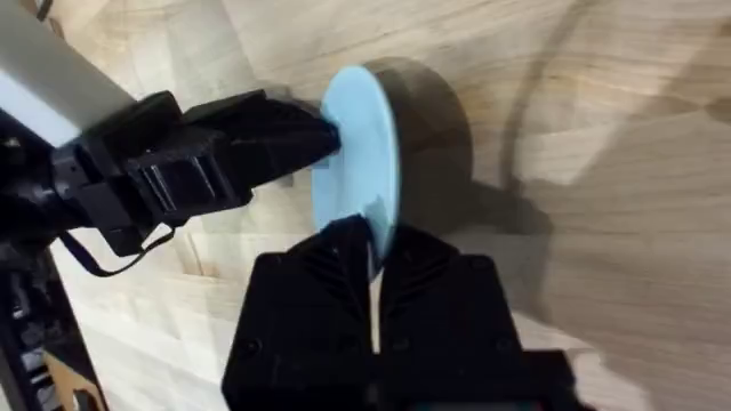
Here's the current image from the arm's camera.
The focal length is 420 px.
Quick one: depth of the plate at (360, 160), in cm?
20.4 cm
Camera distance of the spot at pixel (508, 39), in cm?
17.9 cm
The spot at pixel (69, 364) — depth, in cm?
137.6 cm
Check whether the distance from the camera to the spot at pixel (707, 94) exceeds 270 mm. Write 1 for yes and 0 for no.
0
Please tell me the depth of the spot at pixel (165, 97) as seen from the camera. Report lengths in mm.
248 mm
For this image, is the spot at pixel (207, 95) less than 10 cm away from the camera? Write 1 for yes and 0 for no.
0
